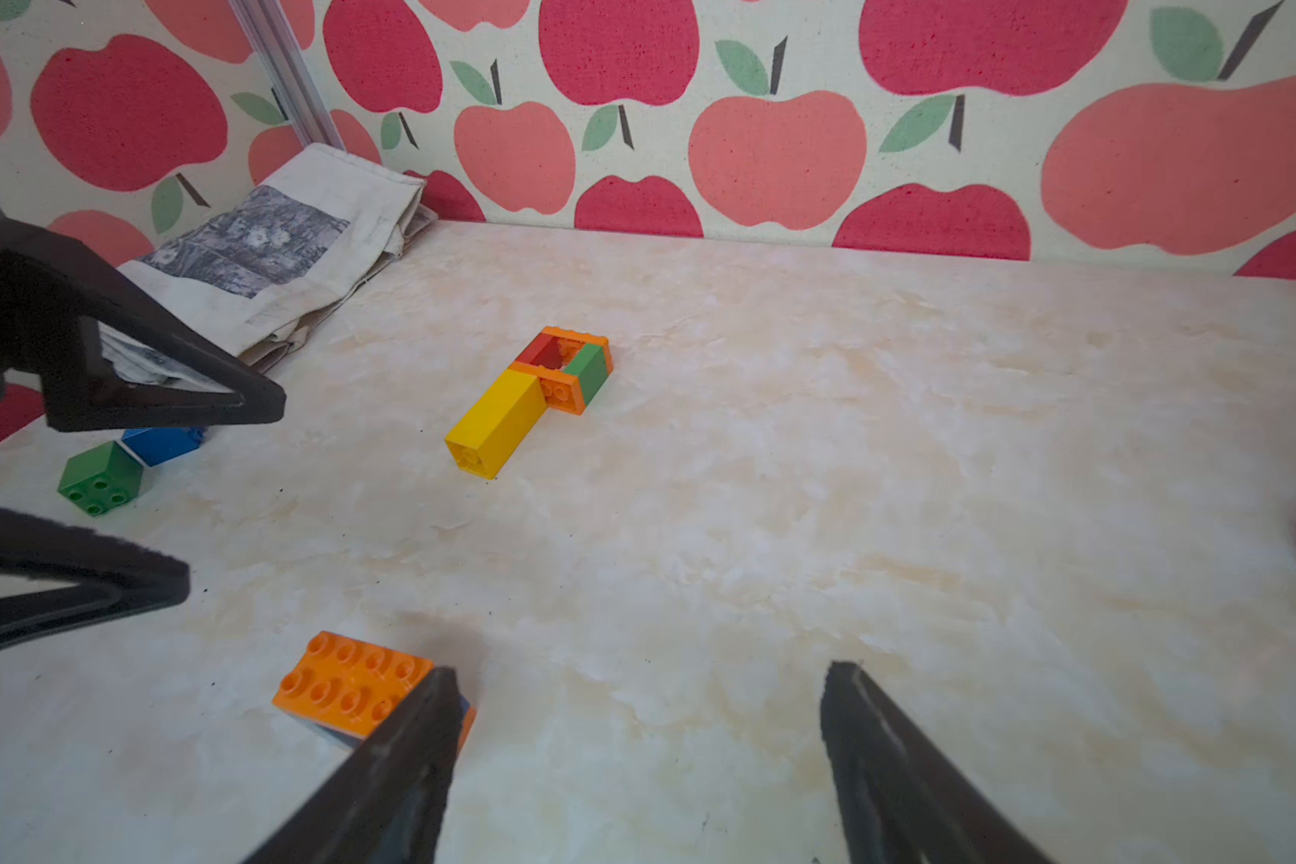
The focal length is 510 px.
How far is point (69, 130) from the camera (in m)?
0.538
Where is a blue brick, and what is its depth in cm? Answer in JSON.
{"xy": [156, 446], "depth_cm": 42.7}
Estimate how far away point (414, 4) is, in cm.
57.7
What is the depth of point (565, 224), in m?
0.684
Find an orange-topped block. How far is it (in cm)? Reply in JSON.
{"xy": [347, 682], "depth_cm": 22.1}
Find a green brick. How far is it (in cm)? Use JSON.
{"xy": [100, 481], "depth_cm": 39.2}
